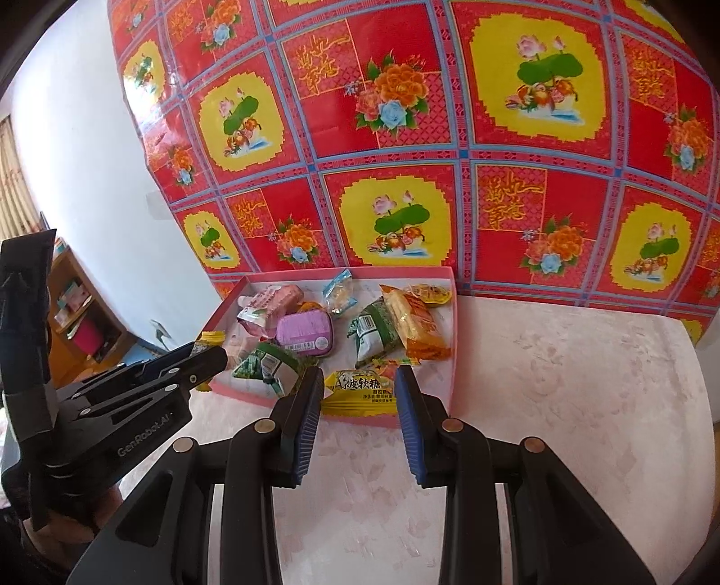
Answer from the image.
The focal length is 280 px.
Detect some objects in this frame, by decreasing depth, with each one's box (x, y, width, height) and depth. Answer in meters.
clear plastic packet: [323, 269, 34, 49]; 0.302 m
pink snack packet: [237, 284, 67, 54]; 0.288 m
pink snack packet: [277, 310, 56, 46]; 0.265 m
green snack packet: [347, 298, 54, 71]; 0.242 m
green snack packet: [232, 342, 75, 55]; 0.230 m
pink box: [203, 266, 254, 161]; 0.225 m
orange snack packet: [380, 284, 71, 76]; 0.221 m

